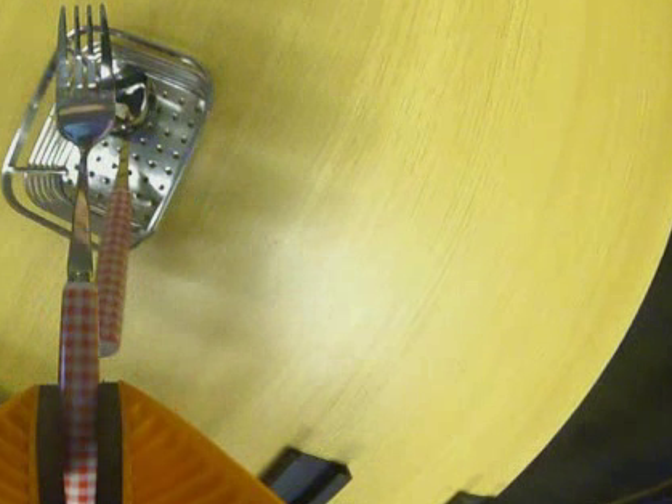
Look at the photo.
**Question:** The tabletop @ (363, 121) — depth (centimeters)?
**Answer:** 32.8 centimeters

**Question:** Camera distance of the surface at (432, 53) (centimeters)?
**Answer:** 33.1 centimeters

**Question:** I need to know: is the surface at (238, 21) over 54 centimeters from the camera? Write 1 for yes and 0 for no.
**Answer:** 0

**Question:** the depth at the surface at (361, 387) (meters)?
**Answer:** 0.356 meters

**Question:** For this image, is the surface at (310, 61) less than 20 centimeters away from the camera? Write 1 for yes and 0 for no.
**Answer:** 0

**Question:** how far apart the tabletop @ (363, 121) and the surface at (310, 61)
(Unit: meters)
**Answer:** 0.054 meters

